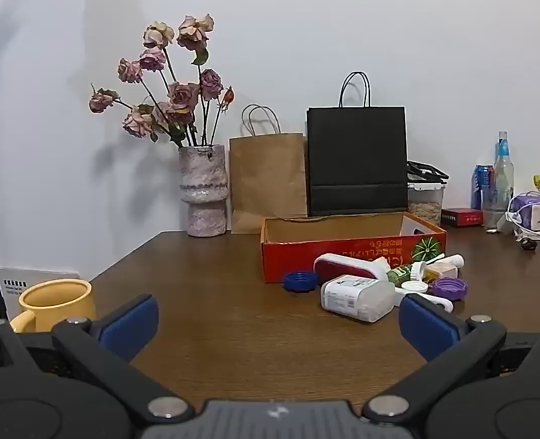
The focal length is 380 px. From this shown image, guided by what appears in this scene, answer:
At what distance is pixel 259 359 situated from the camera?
0.40m

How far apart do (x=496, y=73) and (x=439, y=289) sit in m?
0.83

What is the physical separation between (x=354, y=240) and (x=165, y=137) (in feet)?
2.27

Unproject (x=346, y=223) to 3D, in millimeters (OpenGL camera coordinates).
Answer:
(171, -10, -842)

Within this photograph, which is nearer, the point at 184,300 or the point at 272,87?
the point at 184,300

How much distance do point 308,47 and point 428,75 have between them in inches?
14.10

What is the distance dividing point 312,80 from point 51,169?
890 mm

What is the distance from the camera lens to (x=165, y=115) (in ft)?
2.91

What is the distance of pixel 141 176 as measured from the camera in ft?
3.58

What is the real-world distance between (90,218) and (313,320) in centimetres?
91.8

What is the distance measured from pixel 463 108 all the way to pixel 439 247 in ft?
1.91

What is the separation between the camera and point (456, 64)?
3.119 ft

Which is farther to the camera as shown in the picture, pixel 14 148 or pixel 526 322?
pixel 14 148

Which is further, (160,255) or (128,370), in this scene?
(160,255)

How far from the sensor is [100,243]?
1145mm

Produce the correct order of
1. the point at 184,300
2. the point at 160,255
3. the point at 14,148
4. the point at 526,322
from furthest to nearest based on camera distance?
the point at 14,148
the point at 160,255
the point at 184,300
the point at 526,322

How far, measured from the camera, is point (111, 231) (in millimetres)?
1134

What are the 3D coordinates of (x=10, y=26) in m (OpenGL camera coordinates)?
(-0.977, 0.704, -1.026)

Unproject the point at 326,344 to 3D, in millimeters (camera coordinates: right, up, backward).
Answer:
(66, -147, -425)

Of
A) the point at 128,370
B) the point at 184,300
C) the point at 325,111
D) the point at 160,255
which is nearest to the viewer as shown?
the point at 128,370

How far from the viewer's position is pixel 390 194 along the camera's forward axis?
93.3 cm

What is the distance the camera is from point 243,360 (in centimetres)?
39.9

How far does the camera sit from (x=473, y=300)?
49.5 cm
